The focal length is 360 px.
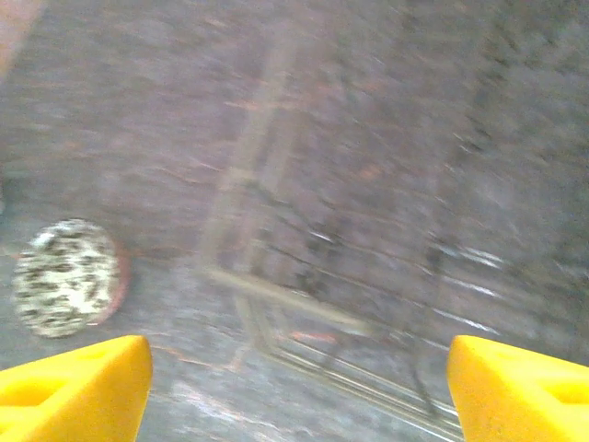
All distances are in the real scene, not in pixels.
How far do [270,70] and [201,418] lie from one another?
1.251 ft

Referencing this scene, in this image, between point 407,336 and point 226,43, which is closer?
point 407,336

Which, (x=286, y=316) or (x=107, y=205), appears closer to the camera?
(x=286, y=316)

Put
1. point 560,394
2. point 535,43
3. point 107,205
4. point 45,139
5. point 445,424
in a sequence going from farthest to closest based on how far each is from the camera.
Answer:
point 45,139, point 107,205, point 535,43, point 445,424, point 560,394

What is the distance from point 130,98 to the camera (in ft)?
1.49

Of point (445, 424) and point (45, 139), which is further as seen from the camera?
point (45, 139)

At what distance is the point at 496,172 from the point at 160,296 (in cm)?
36.5

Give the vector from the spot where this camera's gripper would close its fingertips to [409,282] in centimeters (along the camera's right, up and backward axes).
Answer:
(10.5, -2.5, -24.5)

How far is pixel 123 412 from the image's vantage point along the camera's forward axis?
8.1cm

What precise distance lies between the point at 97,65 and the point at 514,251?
54.5 cm

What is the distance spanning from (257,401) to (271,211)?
0.615 feet

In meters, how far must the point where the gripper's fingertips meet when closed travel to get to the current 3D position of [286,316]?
0.27

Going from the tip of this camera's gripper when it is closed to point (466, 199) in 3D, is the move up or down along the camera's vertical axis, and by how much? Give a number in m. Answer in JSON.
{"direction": "up", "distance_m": 0.053}

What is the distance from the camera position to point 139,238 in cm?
40.7

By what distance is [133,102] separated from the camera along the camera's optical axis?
1.483ft

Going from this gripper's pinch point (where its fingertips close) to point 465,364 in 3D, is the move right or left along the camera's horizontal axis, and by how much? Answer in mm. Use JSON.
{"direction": "right", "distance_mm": 40}

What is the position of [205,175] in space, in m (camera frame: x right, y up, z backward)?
(-0.105, 0.048, -0.408)

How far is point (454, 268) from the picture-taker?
1.093 ft

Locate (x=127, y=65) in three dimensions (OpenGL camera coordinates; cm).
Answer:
(-22.4, 19.9, -46.8)

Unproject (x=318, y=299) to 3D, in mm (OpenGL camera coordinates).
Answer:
(20, -80, -352)

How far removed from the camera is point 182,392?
358mm

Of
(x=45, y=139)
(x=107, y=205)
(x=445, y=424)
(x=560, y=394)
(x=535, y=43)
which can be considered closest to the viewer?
(x=560, y=394)

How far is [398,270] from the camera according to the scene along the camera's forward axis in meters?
0.34

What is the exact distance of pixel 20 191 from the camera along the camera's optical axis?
45.7 cm

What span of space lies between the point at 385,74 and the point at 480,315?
263 mm

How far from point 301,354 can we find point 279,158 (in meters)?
0.20

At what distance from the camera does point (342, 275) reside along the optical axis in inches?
13.87
